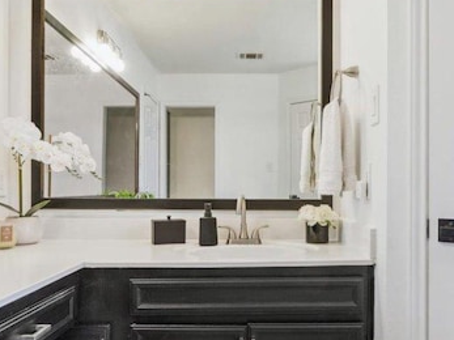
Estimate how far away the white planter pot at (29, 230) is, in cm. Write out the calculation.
Endpoints: (13, 230), (43, 230)
Actual span ≈ 13.6 cm
Apparent span = 43 - 13 = 30 px
Focal length ≈ 410 px
Distance from the camera = focal length × actual span / apparent span = 410 × 13.6 / 30 = 185.9 cm
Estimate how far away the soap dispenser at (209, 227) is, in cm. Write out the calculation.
Endpoints: (208, 202), (208, 246)
Actual span ≈ 21.0 cm
Apparent span = 246 - 202 = 44 px
Distance from the camera = focal length × actual span / apparent span = 410 × 21.0 / 44 = 195.7 cm
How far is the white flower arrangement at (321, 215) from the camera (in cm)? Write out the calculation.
Endpoints: (298, 215), (340, 217)
Actual span ≈ 19.3 cm
Apparent span = √((340 - 298)² + (217 - 215)²) = 42 px
Distance from the camera = focal length × actual span / apparent span = 410 × 19.3 / 42 = 188.4 cm
